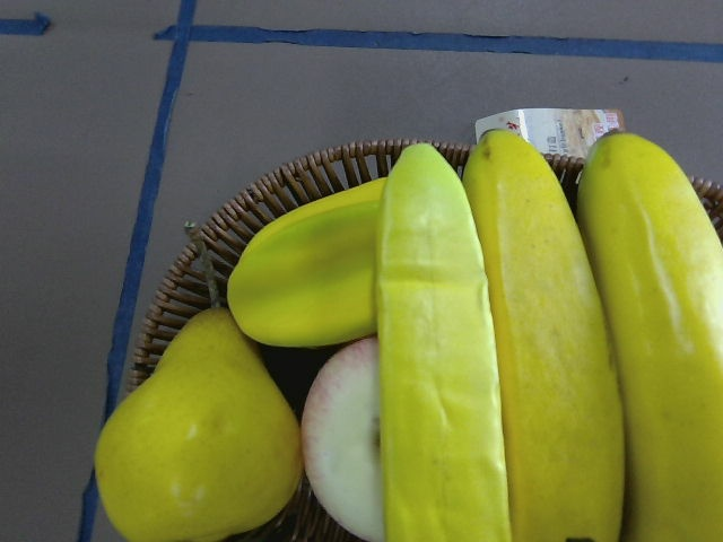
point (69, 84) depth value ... 0.306 meters
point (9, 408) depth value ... 0.279 meters
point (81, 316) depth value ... 0.282 meters
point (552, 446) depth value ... 0.150 meters
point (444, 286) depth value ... 0.152 meters
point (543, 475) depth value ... 0.149 meters
